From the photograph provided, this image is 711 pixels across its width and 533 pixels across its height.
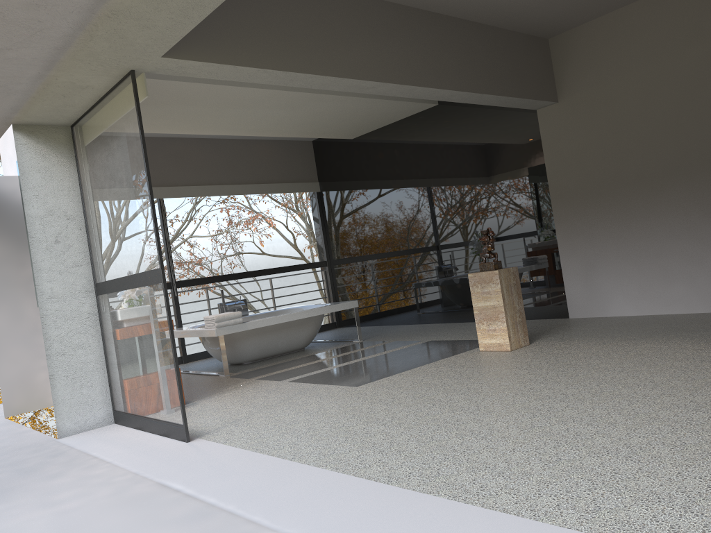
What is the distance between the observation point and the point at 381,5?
16.2ft

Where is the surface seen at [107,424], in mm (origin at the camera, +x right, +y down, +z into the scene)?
(-1886, 1247, 4677)

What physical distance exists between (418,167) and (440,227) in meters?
0.87

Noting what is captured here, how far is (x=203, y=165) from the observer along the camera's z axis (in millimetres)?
8500

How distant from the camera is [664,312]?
19.6ft

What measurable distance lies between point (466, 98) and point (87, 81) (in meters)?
3.35

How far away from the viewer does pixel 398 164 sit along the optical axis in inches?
331

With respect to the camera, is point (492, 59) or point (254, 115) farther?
point (254, 115)

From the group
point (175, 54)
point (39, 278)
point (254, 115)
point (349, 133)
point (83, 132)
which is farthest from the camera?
point (349, 133)

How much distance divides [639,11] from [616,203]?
71.9 inches

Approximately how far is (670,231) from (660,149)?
0.78 m

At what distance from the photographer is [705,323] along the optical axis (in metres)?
5.12

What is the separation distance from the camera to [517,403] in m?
3.49

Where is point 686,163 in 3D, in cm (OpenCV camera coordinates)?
(305, -89, 567)

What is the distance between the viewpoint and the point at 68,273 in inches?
182

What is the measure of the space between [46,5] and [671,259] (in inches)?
216

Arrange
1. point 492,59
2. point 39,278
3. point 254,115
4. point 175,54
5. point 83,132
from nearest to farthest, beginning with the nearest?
point 175,54, point 39,278, point 83,132, point 492,59, point 254,115

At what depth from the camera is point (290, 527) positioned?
7.35ft

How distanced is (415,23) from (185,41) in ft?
7.22

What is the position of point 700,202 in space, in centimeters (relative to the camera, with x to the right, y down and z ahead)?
(314, -52, 562)

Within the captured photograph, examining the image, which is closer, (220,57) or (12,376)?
(220,57)

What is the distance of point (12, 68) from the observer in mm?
3491

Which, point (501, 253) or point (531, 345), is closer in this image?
point (531, 345)
